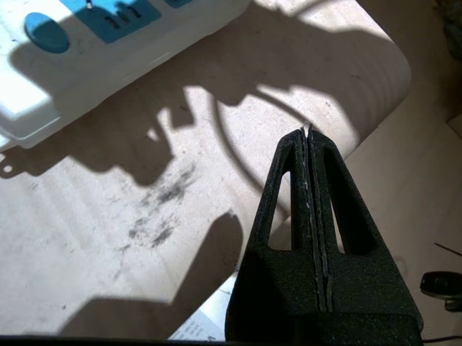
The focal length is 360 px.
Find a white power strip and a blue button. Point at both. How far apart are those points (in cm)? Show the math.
White power strip: pixel (27, 82), depth ~ 14.1 cm
Blue button: pixel (46, 33), depth ~ 14.8 cm
Offset across the image ~ 2.2 cm
Depth offset = 14.8 - 14.1 = 0.7 cm
Distance = sqrt(offset across the image**2 + depth offset**2) = sqrt(2.2**2 + 0.7**2) = 2.3 cm
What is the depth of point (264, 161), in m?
0.238
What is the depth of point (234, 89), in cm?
25.2
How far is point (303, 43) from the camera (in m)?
0.295
